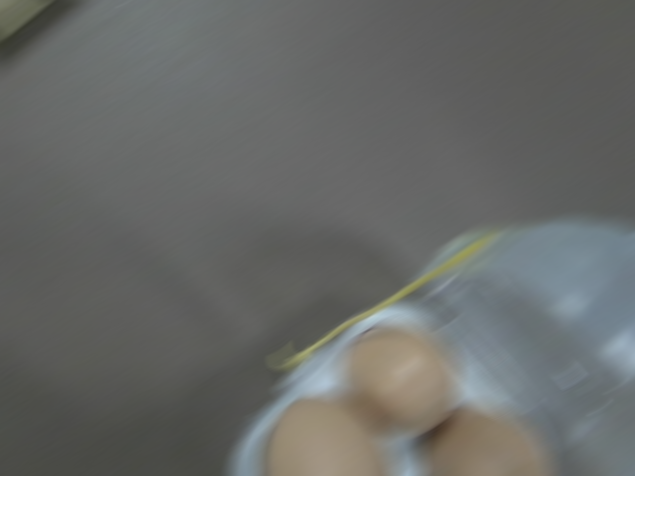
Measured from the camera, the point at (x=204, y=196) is 22.6 centimeters away.
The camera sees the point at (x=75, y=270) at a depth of 21.4 centimeters.
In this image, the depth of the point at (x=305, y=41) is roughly 24.4 centimeters.
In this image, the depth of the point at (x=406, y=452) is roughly 19.2 centimeters.
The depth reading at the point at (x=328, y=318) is 22.6 centimeters.
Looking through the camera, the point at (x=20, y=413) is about 20.3 centimeters away.
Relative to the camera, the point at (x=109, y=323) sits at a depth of 21.3 centimeters.
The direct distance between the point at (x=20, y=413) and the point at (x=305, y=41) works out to 21.1 centimeters.
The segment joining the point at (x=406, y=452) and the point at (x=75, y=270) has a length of 15.9 centimeters.
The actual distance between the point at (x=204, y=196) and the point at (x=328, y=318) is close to 8.0 centimeters.
